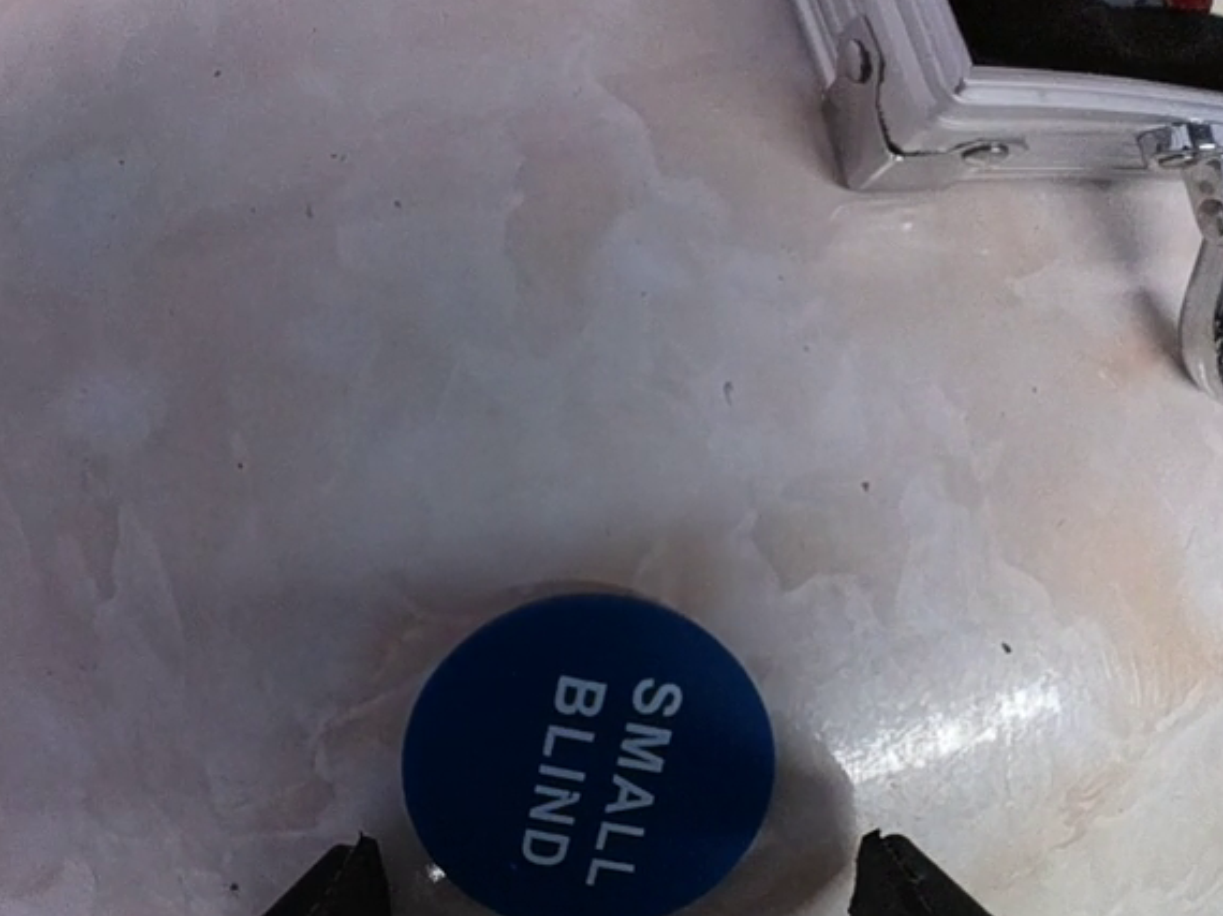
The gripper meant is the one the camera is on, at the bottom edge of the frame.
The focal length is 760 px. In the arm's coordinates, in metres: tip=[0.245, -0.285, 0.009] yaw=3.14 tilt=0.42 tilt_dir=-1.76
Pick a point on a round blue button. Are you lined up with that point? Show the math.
Round blue button: at (591, 743)
Spot straight below the gripper: (618, 881)
Error right in the image: about -0.003 m
Error up in the image: about 0.021 m
Image right, in the arm's axes = (cos(yaw), sin(yaw)) = (cos(3.14), sin(3.14)) = (-1.000, 0.002)
Image up, in the arm's axes = (-sin(yaw), cos(yaw)) = (-0.002, -1.000)
Move = error right * image right + error up * image up = -0.003 * (-1.000, 0.002) + 0.021 * (-0.002, -1.000) = (0.003, -0.021) m
Target = tip + move = (0.245, -0.285) + (0.003, -0.021) = (0.248, -0.306) m
Length of the move = sqrt(0.003^2 + (-0.021)^2) = 0.021 m
Lined up (within 0.02 m)? 0.021 >= 0.02, so no
